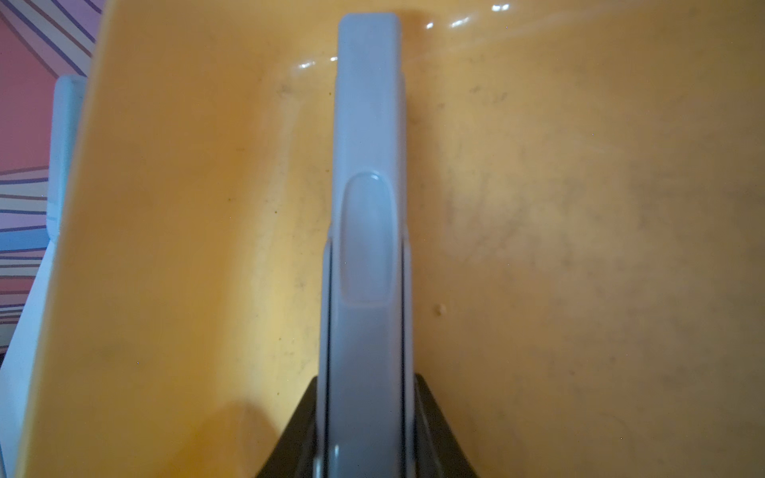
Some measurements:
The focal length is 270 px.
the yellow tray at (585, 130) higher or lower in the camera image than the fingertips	higher
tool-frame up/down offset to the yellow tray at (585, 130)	up by 78 millimeters
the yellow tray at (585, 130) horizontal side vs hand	right
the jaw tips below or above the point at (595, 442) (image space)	above
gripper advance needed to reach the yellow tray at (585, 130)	34 millimeters
